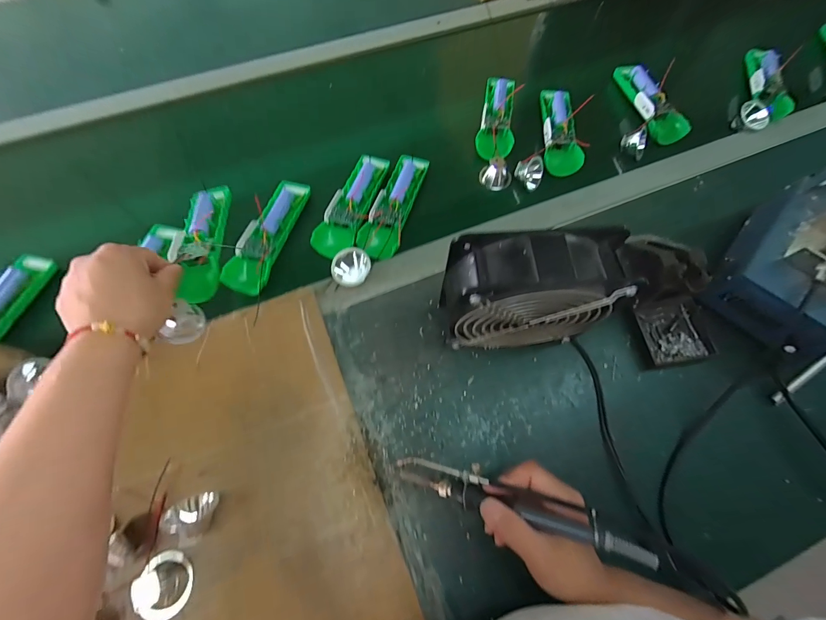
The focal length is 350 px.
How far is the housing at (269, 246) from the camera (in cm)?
44.1
